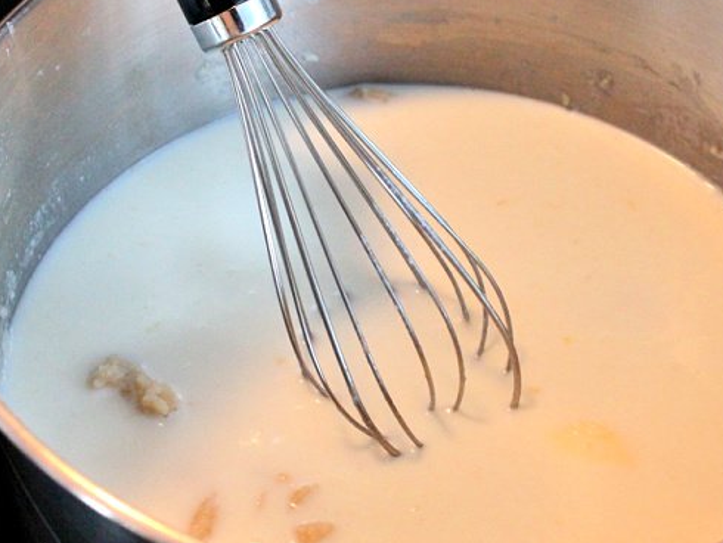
* **the metal ferrule on whisk located at x=238, y=21 real-world length:** 2.3 cm
